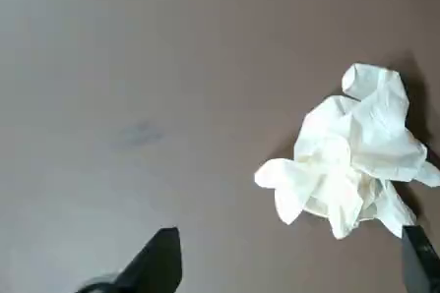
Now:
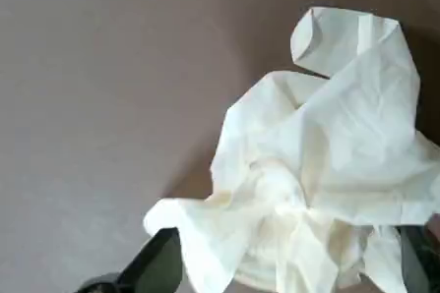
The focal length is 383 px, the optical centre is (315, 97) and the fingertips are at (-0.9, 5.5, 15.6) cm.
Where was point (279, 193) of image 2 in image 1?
[334, 157]
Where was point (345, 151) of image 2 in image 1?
[369, 138]
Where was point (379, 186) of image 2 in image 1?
[387, 157]
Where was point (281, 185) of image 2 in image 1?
[336, 152]
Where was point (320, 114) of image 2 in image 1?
[358, 116]
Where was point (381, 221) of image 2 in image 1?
[386, 177]
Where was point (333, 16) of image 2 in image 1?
[365, 68]
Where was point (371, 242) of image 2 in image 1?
[381, 195]
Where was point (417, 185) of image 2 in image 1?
[407, 160]
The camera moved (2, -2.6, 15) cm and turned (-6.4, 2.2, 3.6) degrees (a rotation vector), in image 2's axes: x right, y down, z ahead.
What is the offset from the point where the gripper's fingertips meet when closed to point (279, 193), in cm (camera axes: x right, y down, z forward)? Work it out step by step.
In image 1: (334, 157)
Lens distortion: small
Corrected for the turn = (334, 157) rotated by (6.4, -2.2, -3.6) degrees = (321, 113)
Disparity in y = 113 − 193 = -80 px
Pixels from centre = 113 − 97 = 16 px
Depth = (focal length × move down − pixels from centre × move ahead) / disparity = (383 × (-2.6) − 16 × 15) / (-80) = (-995.8 − 240) / (-80) = -1235.8 / (-80) = 15.4 cm
Right of the camera = (x − centre x) × depth / focal length = (279 − 315) × 15.4 / 383 = -1.4 cm
Down from the camera = (y − centre y) × depth / focal length = (193 − 97) × 15.4 / 383 = 3.9 cm
Offset = (right, down, depth) − fingertips = (-1.4, 3.9, 15.4) − (-0.9, 5.5, 15.6) = (-0.5, -1.6, -0.2) cm
Would the fingertips close on that exact spot? maybe
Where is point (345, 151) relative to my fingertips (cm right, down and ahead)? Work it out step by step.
In image 1: (369, 138)
Lens distortion: small
Corrected for the turn = (369, 138) rotated by (6.4, -2.2, -3.6) degrees = (355, 92)
Disparity in y = 92 − 151 = -59 px
Pixels from centre = 92 − 97 = -5 px
Depth = (focal length × move down − pixels from centre × move ahead) / disparity = (383 × (-2.6) − (-5) × 15) / (-59) = (-995.8 − (-75)) / (-59) = -920.8 / (-59) = 15.6 cm
Right of the camera = (x − centre x) × depth / focal length = (345 − 315) × 15.6 / 383 = 1.2 cm
Down from the camera = (y − centre y) × depth / focal length = (151 − 97) × 15.6 / 383 = 2.2 cm
Offset = (right, down, depth) − fingertips = (1.2, 2.2, 15.6) − (-0.9, 5.5, 15.6) = (2.1, -3.3, 0.0) cm
Would the fingertips close on that exact spot? no
